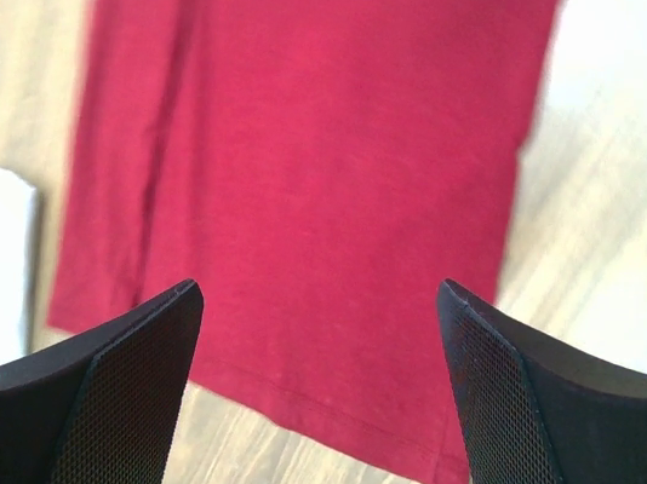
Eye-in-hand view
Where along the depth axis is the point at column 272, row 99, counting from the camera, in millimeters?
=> 338 millimeters.
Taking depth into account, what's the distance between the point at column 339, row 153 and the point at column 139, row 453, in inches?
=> 9.6 inches.
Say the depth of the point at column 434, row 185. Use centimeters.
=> 29.2 centimeters.
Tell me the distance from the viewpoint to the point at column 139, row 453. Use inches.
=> 4.1 inches.
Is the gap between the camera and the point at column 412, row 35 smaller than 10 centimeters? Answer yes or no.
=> No.
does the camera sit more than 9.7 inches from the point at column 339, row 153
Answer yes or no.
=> Yes.
